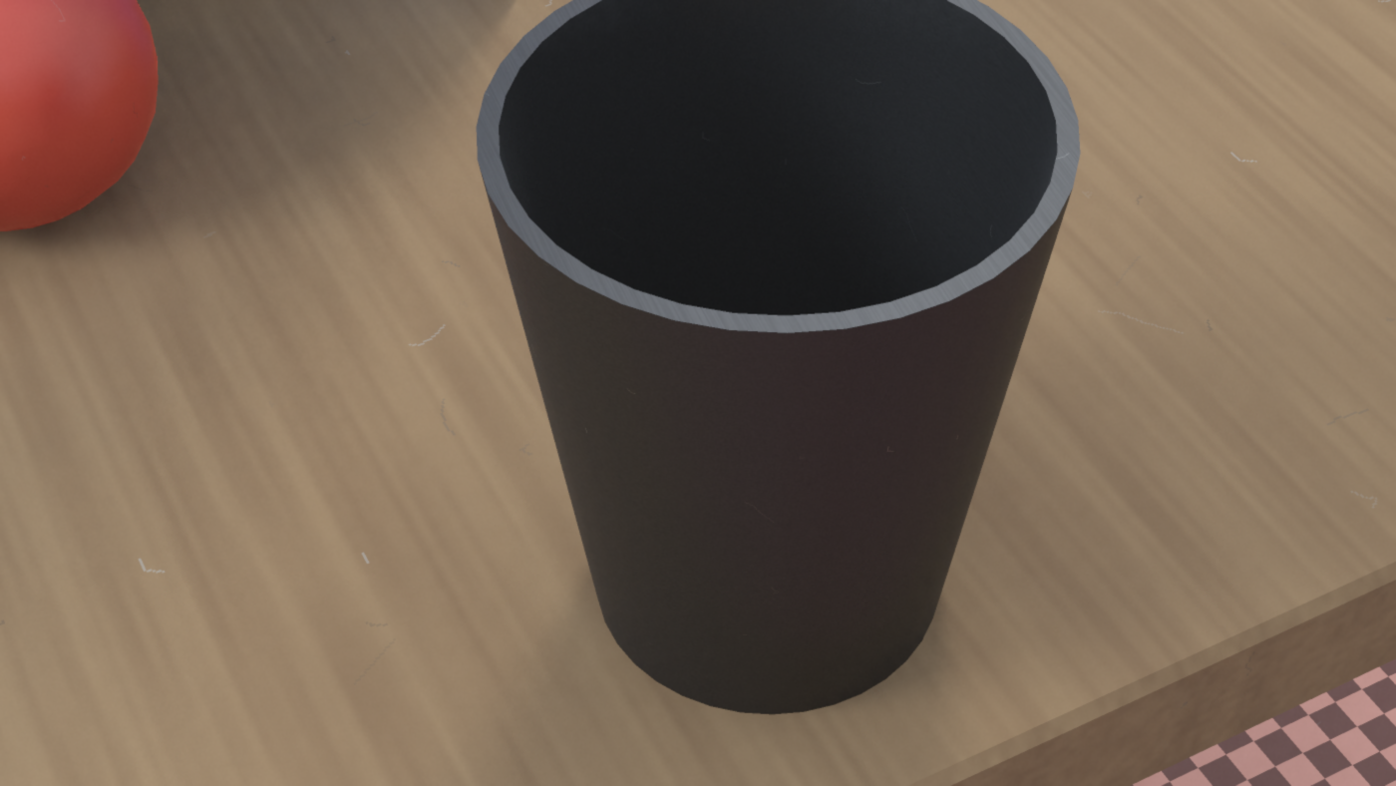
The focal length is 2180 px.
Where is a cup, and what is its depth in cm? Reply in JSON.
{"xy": [785, 197], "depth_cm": 34.6}
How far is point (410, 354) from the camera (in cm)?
40.0
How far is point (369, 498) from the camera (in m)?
0.375
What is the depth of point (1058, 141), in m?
0.291
